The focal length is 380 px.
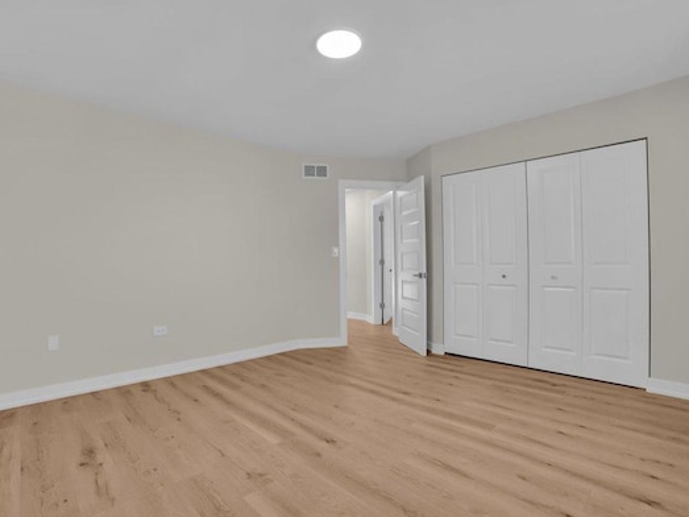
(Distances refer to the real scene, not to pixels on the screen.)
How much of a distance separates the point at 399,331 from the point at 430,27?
385 centimetres

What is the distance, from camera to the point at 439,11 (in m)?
2.13

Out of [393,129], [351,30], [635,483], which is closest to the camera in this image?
[635,483]

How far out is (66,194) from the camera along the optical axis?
3.03 m

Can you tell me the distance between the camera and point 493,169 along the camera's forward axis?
412 centimetres

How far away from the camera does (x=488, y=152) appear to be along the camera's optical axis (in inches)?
163

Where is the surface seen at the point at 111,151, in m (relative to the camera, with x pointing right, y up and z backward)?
(-2.12, 0.97, -3.28)

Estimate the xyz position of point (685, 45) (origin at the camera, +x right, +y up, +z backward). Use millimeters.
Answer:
(2271, 1424, -2632)

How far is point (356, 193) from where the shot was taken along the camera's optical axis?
7.21 meters

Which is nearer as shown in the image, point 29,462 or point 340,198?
point 29,462

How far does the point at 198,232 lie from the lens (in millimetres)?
3897

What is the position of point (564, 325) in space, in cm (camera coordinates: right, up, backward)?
(209, -64, -373)

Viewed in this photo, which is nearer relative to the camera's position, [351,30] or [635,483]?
[635,483]

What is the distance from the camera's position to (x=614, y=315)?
3.46 metres

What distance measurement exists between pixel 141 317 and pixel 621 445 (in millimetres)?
3772

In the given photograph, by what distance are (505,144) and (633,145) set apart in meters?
1.06

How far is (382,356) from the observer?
4.41 metres

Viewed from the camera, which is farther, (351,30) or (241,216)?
(241,216)

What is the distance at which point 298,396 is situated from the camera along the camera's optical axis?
3.08 meters

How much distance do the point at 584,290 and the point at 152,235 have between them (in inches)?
162

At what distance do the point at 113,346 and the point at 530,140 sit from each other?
4.45 metres

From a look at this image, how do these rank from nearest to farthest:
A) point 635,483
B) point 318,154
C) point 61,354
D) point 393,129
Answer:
point 635,483 → point 61,354 → point 393,129 → point 318,154

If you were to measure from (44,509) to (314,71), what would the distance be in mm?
2940
